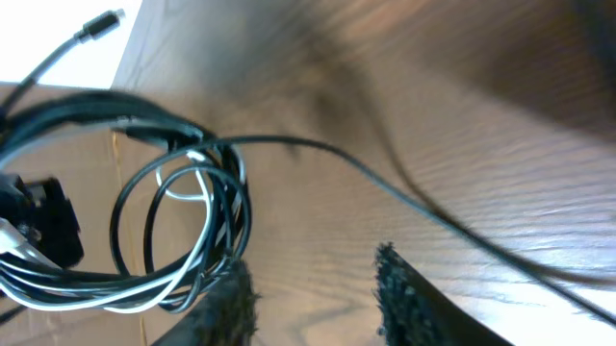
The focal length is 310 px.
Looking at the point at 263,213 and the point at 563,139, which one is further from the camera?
the point at 263,213

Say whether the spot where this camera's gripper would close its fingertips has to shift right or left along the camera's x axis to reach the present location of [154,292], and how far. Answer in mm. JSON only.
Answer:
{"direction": "left", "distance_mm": 78}

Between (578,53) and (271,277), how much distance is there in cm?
29.4

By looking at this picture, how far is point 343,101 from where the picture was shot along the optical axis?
22.9 centimetres

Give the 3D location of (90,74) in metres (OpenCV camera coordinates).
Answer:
(-0.550, -0.249, 0.794)

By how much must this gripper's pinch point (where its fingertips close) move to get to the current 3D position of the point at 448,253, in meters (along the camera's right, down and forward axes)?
(0.083, 0.013, 0.086)

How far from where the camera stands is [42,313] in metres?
0.70

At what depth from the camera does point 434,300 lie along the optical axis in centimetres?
6.6

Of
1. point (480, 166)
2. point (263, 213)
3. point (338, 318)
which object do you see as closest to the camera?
point (480, 166)

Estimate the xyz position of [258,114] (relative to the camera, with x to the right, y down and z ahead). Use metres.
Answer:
(-0.047, -0.057, 0.315)

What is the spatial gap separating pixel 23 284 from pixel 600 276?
257mm

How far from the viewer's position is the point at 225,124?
0.37m

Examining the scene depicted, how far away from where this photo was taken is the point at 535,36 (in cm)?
14.0

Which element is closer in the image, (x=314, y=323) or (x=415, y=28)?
(x=415, y=28)

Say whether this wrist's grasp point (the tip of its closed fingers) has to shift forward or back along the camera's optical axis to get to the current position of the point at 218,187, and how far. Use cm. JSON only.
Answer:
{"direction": "forward", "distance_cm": 6.2}

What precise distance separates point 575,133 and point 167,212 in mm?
576

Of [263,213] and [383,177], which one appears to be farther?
[263,213]

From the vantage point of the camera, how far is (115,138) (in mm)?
852

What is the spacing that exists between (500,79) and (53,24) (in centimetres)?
77.6

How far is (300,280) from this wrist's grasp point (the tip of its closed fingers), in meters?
0.20

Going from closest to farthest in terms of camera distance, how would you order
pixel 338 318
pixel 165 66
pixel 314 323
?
pixel 338 318
pixel 314 323
pixel 165 66

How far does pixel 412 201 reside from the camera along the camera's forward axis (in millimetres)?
195

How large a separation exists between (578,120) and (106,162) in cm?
96.0

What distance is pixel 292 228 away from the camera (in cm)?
29.1

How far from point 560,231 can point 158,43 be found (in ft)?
1.92

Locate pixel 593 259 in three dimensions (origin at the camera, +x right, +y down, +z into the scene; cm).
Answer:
(12.3, 3.8, 13.2)

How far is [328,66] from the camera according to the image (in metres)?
0.24
